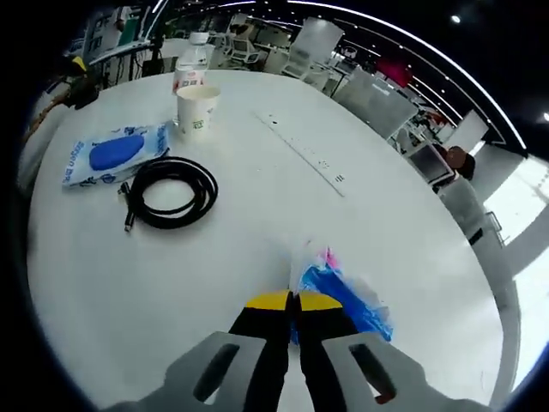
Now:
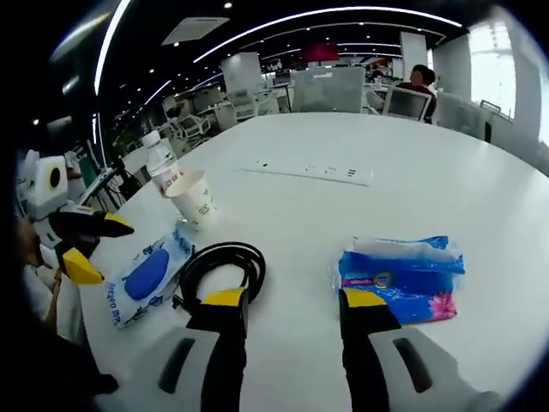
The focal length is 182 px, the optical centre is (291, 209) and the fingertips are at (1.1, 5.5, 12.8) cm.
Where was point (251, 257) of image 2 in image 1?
[208, 188]
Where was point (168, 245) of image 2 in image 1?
[149, 135]
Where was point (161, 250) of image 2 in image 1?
[140, 136]
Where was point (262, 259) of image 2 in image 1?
[214, 195]
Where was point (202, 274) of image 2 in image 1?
[159, 177]
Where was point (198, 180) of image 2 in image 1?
[211, 97]
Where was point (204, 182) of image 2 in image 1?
[214, 102]
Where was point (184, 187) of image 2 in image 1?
[195, 95]
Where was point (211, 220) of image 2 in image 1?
[198, 136]
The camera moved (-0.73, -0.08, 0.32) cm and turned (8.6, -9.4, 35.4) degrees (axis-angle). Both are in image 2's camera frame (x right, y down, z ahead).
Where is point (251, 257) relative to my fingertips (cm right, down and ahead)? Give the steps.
In image 1: (208, 188)
Lens distortion: small
Without the rotation = (208, 188) rotated by (-8.6, 9.4, -35.4) degrees = (250, 255)
Shift in y = 255 - 257 = -2 px, too small to triangulate
Depth by eye: about 21.9 cm
Right of the camera: about -4.9 cm
Down from the camera: about 5.9 cm
From the fingertips = (right, down, depth) - fingertips = (-4.9, 5.9, 21.9) - (1.1, 5.5, 12.8) = (-6.0, 0.4, 9.1) cm
Between the fingers? no
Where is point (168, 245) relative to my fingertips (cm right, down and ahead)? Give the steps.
In image 1: (149, 135)
Lens distortion: too large to triangulate
Depth by eye: about 25.9 cm
Right of the camera: about -21.3 cm
Down from the camera: about 6.1 cm
From the fingertips = (right, down, depth) - fingertips = (-21.3, 6.1, 25.9) - (1.1, 5.5, 12.8) = (-22.4, 0.6, 13.1) cm
Between the fingers? no
